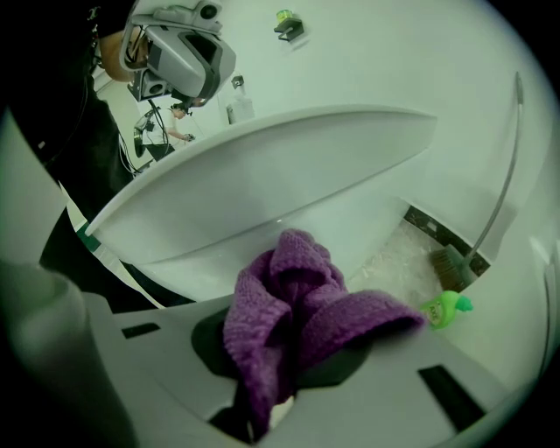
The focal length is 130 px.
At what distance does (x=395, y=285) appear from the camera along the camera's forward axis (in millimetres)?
391

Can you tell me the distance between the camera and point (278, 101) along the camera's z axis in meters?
0.864

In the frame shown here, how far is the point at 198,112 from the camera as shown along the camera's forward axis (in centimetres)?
81.7

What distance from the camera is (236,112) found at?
2.602ft
